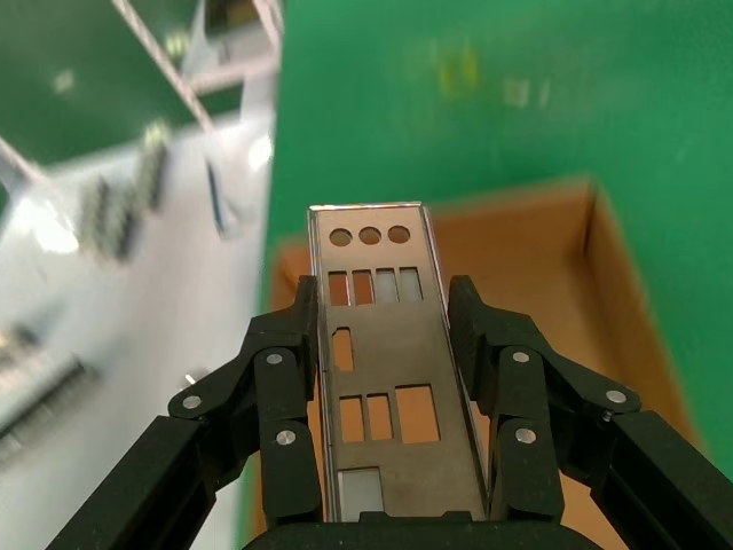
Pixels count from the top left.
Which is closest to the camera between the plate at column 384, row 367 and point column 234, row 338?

plate at column 384, row 367

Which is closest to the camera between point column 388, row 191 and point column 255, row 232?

point column 388, row 191

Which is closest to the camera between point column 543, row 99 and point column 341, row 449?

point column 341, row 449

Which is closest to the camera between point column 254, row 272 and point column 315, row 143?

point column 315, row 143

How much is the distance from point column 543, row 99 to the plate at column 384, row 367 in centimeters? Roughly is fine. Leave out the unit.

28

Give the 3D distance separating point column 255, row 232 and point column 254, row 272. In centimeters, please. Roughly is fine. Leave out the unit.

5

